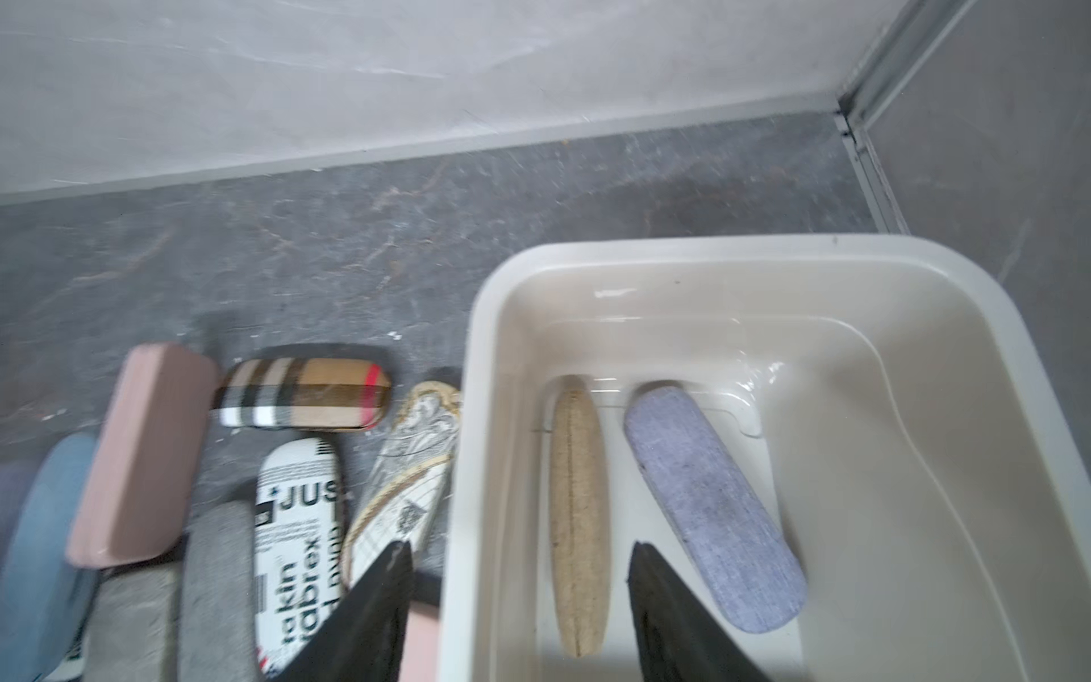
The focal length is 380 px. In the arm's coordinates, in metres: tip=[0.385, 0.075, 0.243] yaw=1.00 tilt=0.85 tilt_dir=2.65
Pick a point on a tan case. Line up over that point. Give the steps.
Tan case: pixel (578, 520)
Going straight down, the gripper lands at: (551, 528)
Error right in the image ≈ 0.017 m
Error up in the image ≈ 0.005 m
Image right, in the arm's axes = (cos(yaw), sin(yaw)) = (cos(1.00), sin(1.00)) = (0.540, 0.841)
Image up, in the arm's axes = (-sin(yaw), cos(yaw)) = (-0.841, 0.540)
Move = error right × image right + error up × image up = 0.017 × (0.540, 0.841) + 0.005 × (-0.841, 0.540) = (0.005, 0.017) m
Goal = tip + move = (0.385, 0.075) + (0.005, 0.017) = (0.390, 0.092) m
Length of the move = √(0.005² + 0.017²) = 0.018 m
Lined up before the move (within 0.02 m)? 0.018 < 0.02, so yes
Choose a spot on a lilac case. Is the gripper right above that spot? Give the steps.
Lilac case: pixel (715, 512)
Going straight down, the gripper lands at: (551, 528)
Error right in the image ≈ 0.108 m
Error up in the image ≈ 0.009 m
Image right, in the arm's axes = (cos(yaw), sin(yaw)) = (cos(1.00), sin(1.00)) = (0.540, 0.841)
Image up, in the arm's axes = (-sin(yaw), cos(yaw)) = (-0.841, 0.540)
Move = error right × image right + error up × image up = 0.108 × (0.540, 0.841) + 0.009 × (-0.841, 0.540) = (0.051, 0.096) m
Goal = tip + move = (0.385, 0.075) + (0.051, 0.096) = (0.436, 0.171) m
Length of the move = √(0.051² + 0.096²) = 0.109 m
Lined up (within 0.02 m)? 0.109 ≥ 0.02, so no
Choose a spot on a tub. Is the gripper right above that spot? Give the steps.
Tub: pixel (649, 248)
Going straight down, the gripper lands at: (551, 528)
Error right in the image ≈ 0.053 m
Error up in the image ≈ 0.118 m
Image right, in the arm's axes = (cos(yaw), sin(yaw)) = (cos(1.00), sin(1.00)) = (0.540, 0.841)
Image up, in the arm's axes = (-sin(yaw), cos(yaw)) = (-0.841, 0.540)
Move = error right × image right + error up × image up = 0.053 × (0.540, 0.841) + 0.118 × (-0.841, 0.540) = (-0.071, 0.108) m
Goal = tip + move = (0.385, 0.075) + (-0.071, 0.108) = (0.314, 0.183) m
Length of the move = √((-0.071)² + 0.108²) = 0.129 m
Lined up (within 0.02 m)? 0.129 ≥ 0.02, so no
